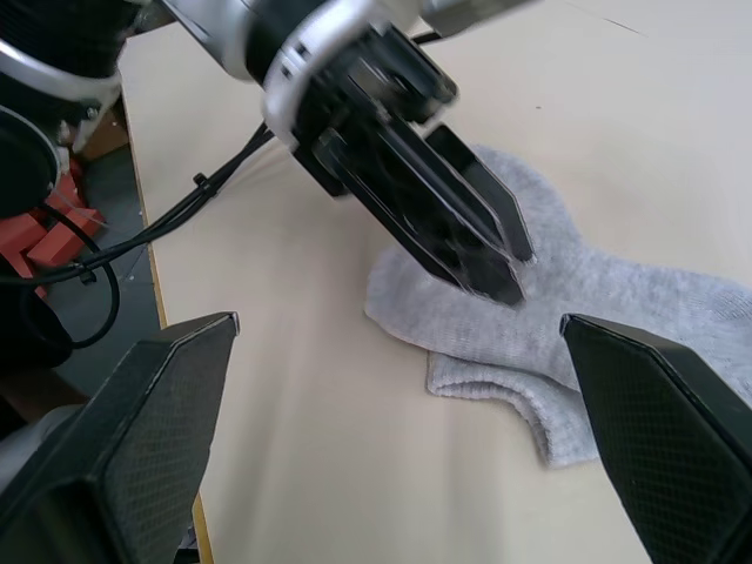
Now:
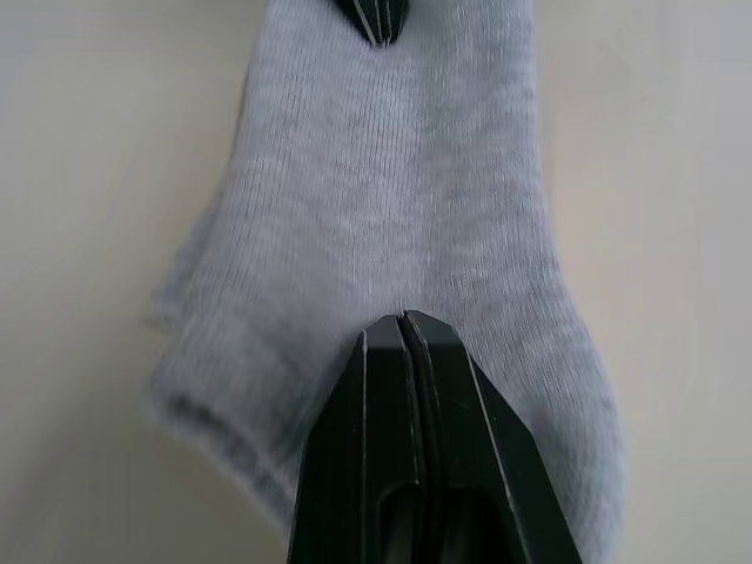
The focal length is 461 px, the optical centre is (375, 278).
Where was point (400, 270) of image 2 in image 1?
[530, 310]
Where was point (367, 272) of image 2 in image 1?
[513, 313]
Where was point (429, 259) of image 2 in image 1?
[545, 302]
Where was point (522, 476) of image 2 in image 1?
on the gripper
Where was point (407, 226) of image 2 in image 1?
[530, 288]
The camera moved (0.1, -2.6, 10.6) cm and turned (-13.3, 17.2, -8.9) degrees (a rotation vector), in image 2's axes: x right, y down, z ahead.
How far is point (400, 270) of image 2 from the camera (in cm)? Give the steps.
Match in image 1: (530, 310)
Lens distortion: small
Without the rotation = (530, 310) rotated by (13.3, -17.2, 8.9) degrees = (388, 215)
Parallax in y = 215 − 270 = -55 px
Pixels from centre = 215 − 278 = -63 px
Depth = (focal length × move down − pixels from centre × move ahead) ÷ parallax = (461 × (-2.6) − (-63) × 10.6) ÷ (-55) = (-1198.6 − (-667.8)) ÷ (-55) = -530.8 ÷ (-55) = 9.7 cm
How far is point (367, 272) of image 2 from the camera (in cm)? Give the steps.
Match in image 1: (513, 313)
Lens distortion: small
Without the rotation = (513, 313) rotated by (13.3, -17.2, 8.9) degrees = (372, 215)
Parallax in y = 215 − 272 = -57 px
Pixels from centre = 215 − 278 = -63 px
Depth = (focal length × move down − pixels from centre × move ahead) ÷ parallax = (461 × (-2.6) − (-63) × 10.6) ÷ (-57) = (-1198.6 − (-667.8)) ÷ (-57) = -530.8 ÷ (-57) = 9.3 cm
